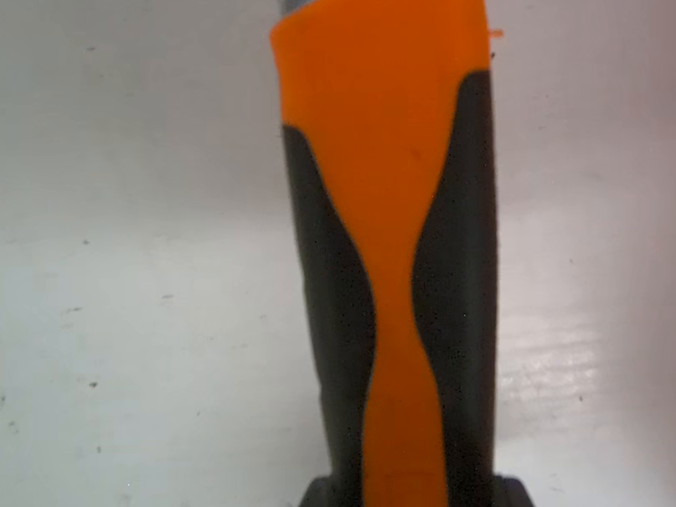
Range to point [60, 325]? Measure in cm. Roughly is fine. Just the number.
17
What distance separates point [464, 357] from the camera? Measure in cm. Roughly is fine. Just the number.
9
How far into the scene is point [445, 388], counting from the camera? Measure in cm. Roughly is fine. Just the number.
9
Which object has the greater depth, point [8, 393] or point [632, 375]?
point [8, 393]
